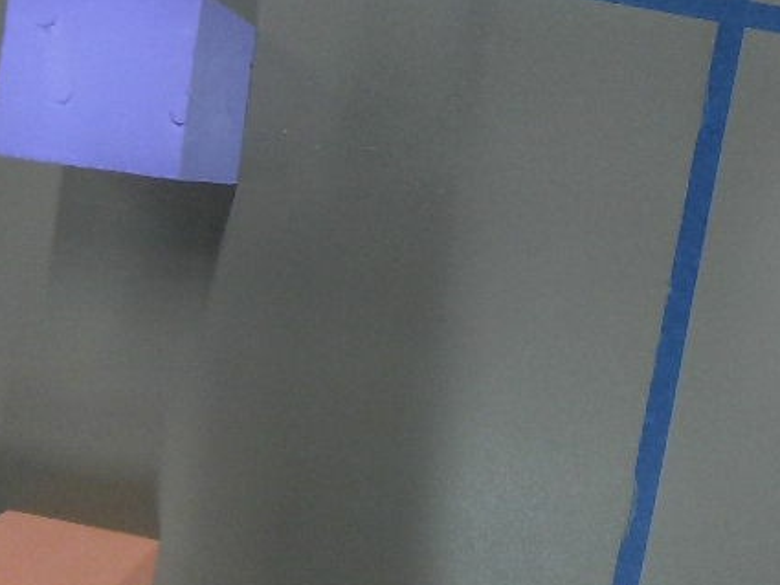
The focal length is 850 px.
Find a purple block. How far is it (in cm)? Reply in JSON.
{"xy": [122, 74], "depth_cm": 26.4}
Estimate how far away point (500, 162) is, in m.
0.325
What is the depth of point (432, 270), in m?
0.325
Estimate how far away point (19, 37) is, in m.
0.264
